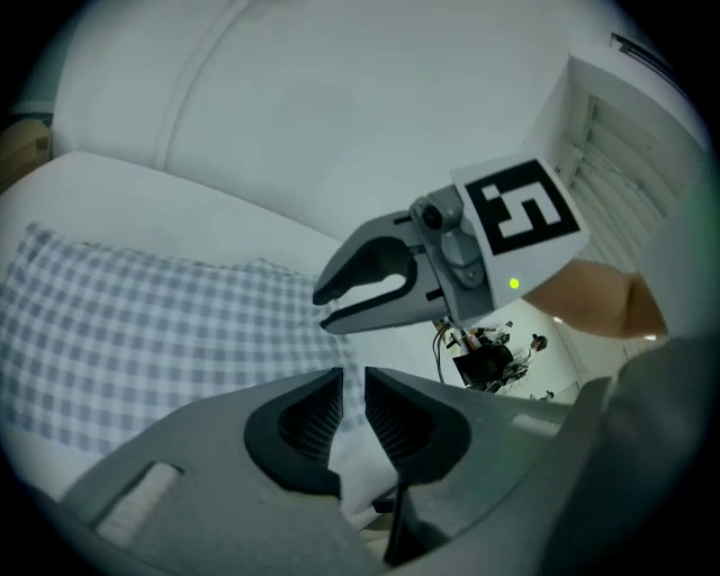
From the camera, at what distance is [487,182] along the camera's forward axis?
0.255ft

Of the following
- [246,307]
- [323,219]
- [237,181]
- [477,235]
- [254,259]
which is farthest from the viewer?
[323,219]

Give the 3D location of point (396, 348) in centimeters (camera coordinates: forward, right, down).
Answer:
(36.3, 9.1, 13.9)

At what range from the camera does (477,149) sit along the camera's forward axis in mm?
520

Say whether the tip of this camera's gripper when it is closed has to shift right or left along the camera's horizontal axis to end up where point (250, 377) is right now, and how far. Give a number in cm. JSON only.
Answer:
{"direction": "left", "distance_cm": 12.6}

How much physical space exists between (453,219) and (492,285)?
0.05m

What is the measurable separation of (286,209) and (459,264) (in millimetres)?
526

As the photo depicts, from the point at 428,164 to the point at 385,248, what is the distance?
62.3 centimetres

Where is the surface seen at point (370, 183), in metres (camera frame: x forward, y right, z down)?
(0.522, 0.049, -0.345)

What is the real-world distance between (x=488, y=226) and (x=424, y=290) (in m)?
0.06

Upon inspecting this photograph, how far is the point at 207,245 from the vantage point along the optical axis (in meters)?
0.22

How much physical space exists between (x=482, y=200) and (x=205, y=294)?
0.29 m

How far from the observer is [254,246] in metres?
0.29

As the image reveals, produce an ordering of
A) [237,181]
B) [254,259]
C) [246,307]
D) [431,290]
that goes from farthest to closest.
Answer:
[237,181]
[254,259]
[246,307]
[431,290]

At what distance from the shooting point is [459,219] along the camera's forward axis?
0.09 meters

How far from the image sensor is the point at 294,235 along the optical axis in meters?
0.40

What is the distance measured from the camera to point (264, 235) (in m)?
0.33

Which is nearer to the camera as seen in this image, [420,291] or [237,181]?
[420,291]

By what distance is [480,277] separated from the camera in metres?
0.09

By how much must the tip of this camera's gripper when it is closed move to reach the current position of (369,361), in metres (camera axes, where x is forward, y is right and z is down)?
(0.177, 0.016, 0.081)

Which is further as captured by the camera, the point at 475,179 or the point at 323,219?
the point at 323,219

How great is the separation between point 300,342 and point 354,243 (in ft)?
0.54

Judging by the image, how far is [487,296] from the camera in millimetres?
94

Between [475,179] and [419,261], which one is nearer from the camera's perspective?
[475,179]

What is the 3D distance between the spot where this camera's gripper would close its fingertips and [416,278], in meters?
0.07

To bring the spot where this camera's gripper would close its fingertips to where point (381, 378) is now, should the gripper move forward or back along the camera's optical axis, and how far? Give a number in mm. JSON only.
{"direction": "back", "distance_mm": 20}

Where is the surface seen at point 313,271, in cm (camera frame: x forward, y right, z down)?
(36.2, -9.3, -3.1)
